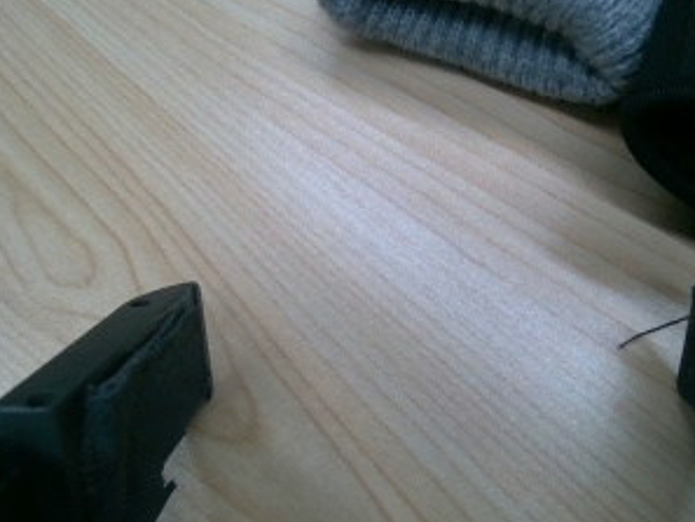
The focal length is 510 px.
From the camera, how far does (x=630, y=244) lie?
107 mm

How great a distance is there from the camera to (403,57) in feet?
0.455

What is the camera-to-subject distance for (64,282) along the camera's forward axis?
0.113 m

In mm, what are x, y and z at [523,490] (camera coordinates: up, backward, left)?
(-40, -86, -31)

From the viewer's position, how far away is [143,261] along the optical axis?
11.4 cm

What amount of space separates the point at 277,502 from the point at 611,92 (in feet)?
0.377

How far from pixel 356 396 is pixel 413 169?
55 mm

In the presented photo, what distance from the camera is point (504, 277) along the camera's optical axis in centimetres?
10.6

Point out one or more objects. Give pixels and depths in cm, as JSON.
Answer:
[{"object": "grey cuff", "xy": [499, 24], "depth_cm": 12.4}]

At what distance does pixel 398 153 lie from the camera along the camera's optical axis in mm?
123

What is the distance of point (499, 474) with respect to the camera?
88mm

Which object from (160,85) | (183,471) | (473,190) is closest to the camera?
(183,471)

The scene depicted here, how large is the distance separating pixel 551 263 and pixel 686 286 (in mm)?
29

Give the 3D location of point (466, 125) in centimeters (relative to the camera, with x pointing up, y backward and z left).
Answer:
(3.4, -12.6, -3.0)

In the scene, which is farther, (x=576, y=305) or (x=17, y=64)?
(x=17, y=64)

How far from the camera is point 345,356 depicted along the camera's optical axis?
3.95 inches

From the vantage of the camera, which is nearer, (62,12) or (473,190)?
(473,190)

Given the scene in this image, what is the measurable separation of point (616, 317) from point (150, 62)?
134 mm
